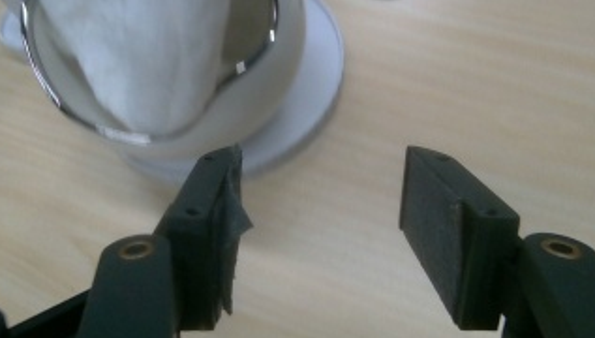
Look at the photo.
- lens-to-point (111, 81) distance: 18.6 centimetres
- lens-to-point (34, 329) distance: 6.1 centimetres
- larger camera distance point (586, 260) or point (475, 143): Point (475, 143)
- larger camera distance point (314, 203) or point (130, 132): Point (314, 203)
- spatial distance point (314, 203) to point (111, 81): 12.2 centimetres
